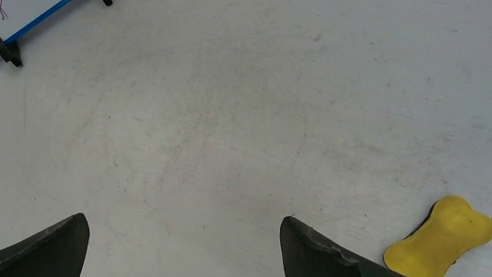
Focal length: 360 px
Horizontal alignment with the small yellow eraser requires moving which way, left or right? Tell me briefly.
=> Right for the small yellow eraser.
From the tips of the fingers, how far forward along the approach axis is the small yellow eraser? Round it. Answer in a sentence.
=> The small yellow eraser is 5 cm ahead.
